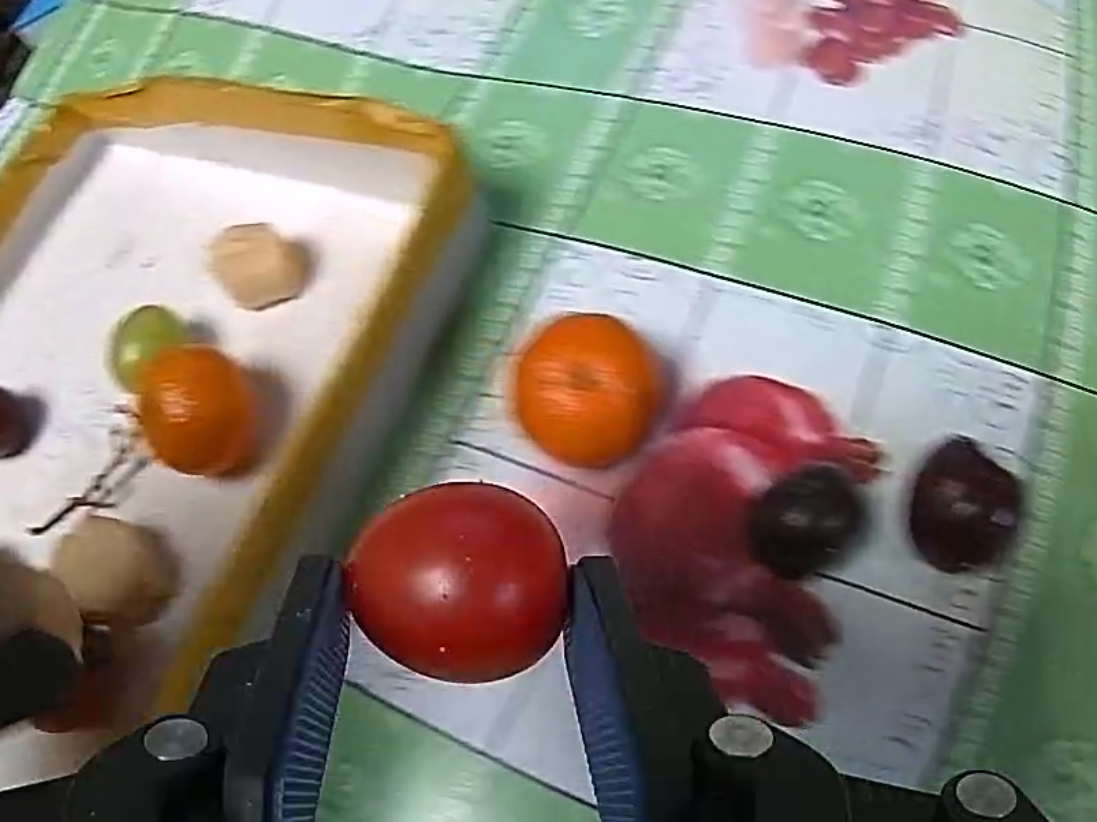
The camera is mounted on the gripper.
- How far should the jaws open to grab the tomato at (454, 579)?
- My estimate is 3.1 centimeters.
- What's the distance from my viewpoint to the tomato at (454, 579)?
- 11.0 centimeters, roughly.
